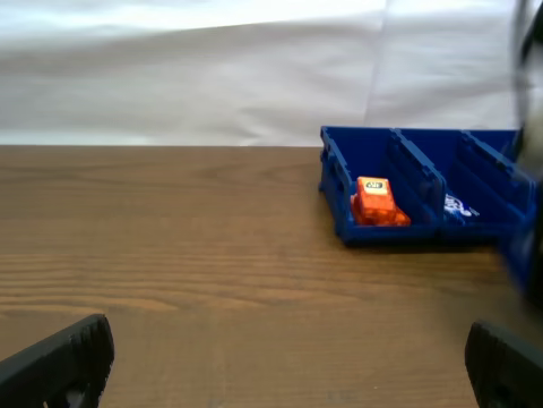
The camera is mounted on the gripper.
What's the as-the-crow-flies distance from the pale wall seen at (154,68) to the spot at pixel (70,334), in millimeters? approx. 518 mm
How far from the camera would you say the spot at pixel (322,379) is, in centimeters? approx. 26.6 cm
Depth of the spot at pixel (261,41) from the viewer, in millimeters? approx. 521 mm
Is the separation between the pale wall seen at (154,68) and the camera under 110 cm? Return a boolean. true
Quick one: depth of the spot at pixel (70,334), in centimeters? approx. 8.6 cm
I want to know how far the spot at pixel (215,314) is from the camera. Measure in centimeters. approx. 31.4 cm
